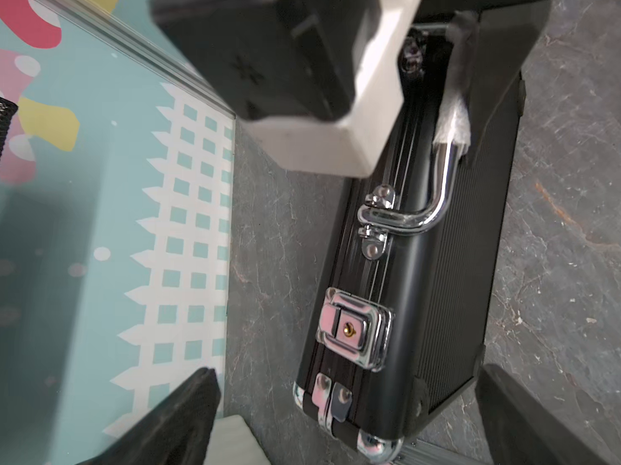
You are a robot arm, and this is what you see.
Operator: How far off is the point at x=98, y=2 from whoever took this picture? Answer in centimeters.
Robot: 55 cm.
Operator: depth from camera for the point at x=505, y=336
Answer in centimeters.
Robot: 26 cm.
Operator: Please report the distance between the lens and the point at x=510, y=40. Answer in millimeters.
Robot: 87 mm.
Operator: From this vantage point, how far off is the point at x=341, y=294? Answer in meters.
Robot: 0.14 m.
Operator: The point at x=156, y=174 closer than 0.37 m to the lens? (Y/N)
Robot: N.
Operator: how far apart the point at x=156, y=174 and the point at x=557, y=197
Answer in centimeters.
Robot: 65 cm.
